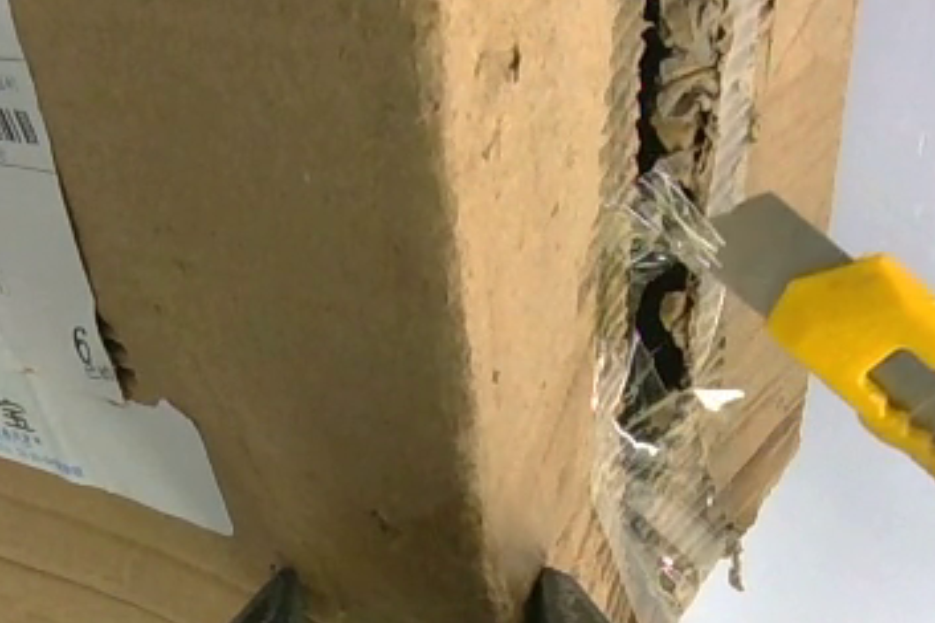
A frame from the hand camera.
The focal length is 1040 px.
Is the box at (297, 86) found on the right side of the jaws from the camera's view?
Nope.
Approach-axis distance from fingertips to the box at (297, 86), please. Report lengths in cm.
Approx. 0.6 cm.
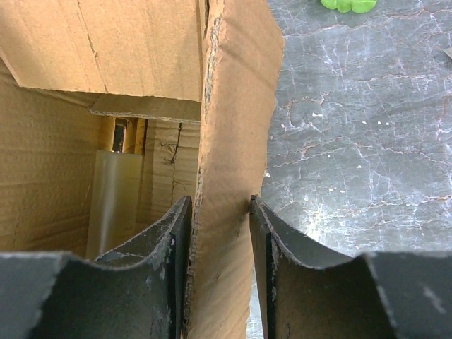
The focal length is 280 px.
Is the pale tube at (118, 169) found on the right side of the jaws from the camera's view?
Nope.
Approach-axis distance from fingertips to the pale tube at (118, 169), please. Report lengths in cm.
Approx. 8.7 cm.
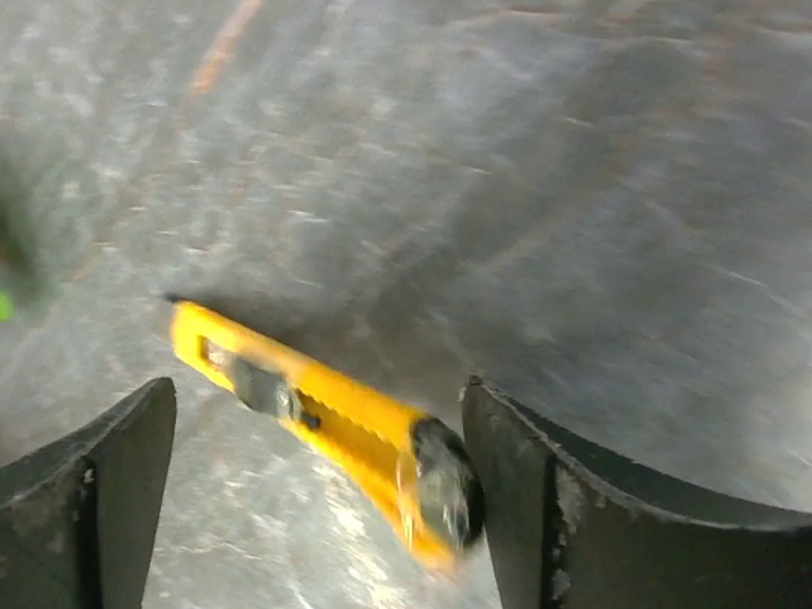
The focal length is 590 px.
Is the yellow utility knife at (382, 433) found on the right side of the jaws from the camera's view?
Yep.
